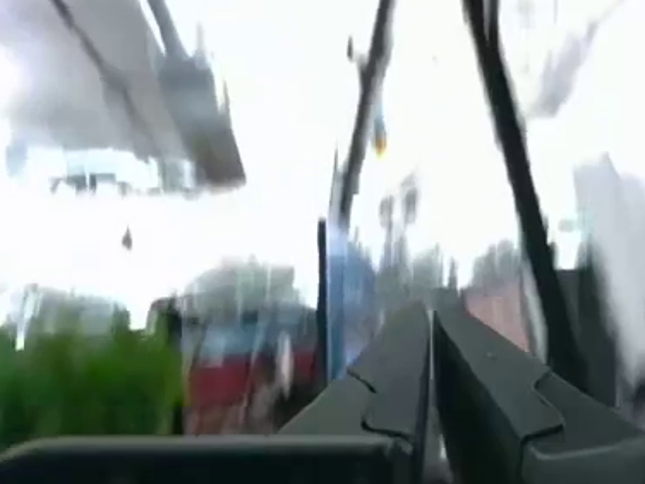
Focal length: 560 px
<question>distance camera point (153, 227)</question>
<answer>296.3 cm</answer>
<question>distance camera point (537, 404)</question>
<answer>6.4 cm</answer>
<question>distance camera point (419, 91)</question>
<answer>249.8 cm</answer>
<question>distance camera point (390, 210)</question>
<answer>272.0 cm</answer>
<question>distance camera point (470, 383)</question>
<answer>7.4 cm</answer>
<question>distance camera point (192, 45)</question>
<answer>256.2 cm</answer>
